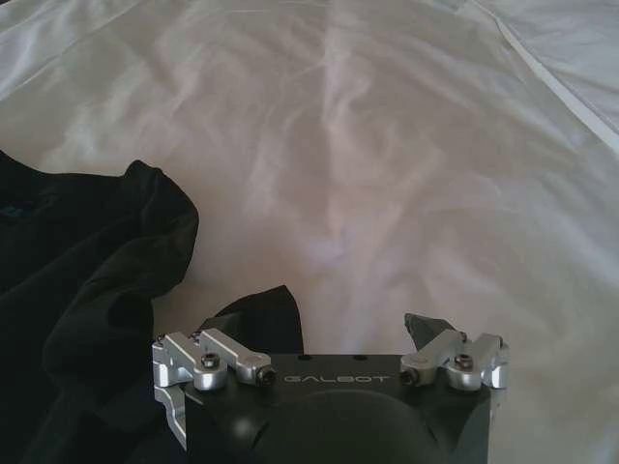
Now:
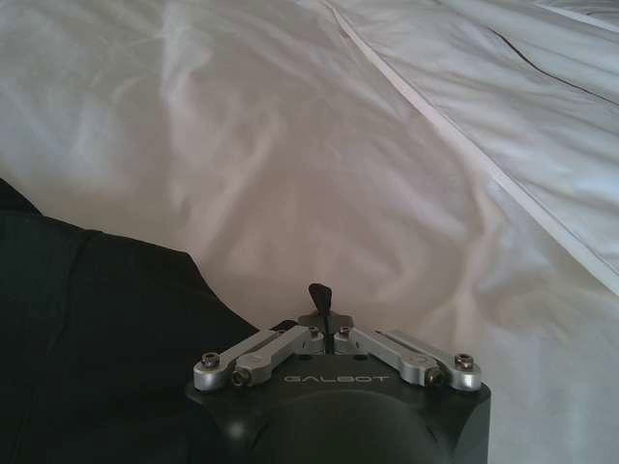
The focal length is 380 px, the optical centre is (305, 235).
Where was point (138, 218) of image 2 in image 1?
[303, 247]
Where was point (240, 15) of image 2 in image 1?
[397, 37]
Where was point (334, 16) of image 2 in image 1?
[497, 27]
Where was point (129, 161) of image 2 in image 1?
[296, 191]
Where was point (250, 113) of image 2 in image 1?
[406, 144]
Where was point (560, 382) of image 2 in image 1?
out of view
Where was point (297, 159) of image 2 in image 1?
[453, 195]
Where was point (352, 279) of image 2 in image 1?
[509, 335]
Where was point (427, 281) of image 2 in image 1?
[602, 351]
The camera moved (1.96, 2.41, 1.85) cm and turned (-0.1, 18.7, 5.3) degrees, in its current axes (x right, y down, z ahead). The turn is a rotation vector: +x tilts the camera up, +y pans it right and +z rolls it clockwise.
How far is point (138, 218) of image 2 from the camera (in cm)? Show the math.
In image 1: (303, 247)
Lens distortion: small
With the camera's turn undone = (303, 247) rotated by (0.1, -18.7, -5.3) degrees = (176, 253)
Parallax in x = 176 - 138 = 38 px
Pixels from centre = 176 - 305 = -129 px
Depth = (focal length × move right - pixels from centre × move ahead) / parallax = (380 × 1.96 - (-129) × 1.85) / 38 = (744.8 - (-238.65)) / 38 = 983.45 / 38 = 25.9 cm
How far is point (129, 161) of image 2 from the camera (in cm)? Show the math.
In image 1: (296, 191)
Lens distortion: small
With the camera's turn undone = (296, 191) rotated by (0.1, -18.7, -5.3) degrees = (162, 195)
Parallax in y = 195 - 161 = 34 px
Pixels from centre = 195 - 235 = -40 px
Depth = (focal length × move down - pixels from centre × move ahead) / parallax = (380 × 2.41 - (-40) × 1.85) / 34 = (915.8 - (-74)) / 34 = 989.8 / 34 = 29.1 cm
